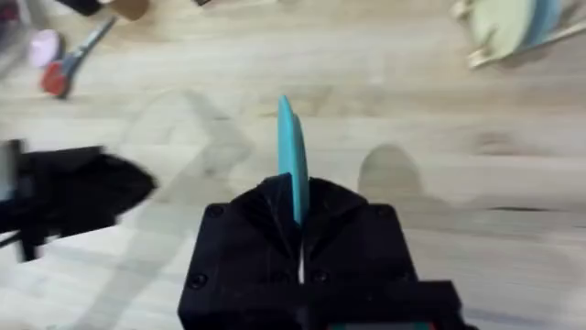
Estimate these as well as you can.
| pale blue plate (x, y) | <547, 16> |
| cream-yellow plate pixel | <503, 21> |
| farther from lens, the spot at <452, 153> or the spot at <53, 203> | the spot at <452, 153> |
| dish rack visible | yes |
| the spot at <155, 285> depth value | 50.7 cm |
